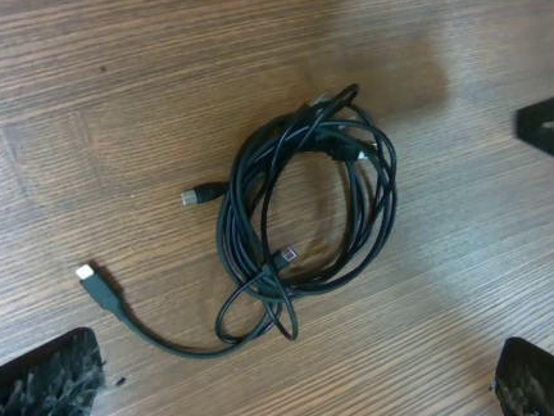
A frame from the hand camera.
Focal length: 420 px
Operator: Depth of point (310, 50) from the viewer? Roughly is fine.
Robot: about 26cm
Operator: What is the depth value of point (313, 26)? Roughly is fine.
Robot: about 26cm
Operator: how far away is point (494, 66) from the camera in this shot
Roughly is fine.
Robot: about 31cm
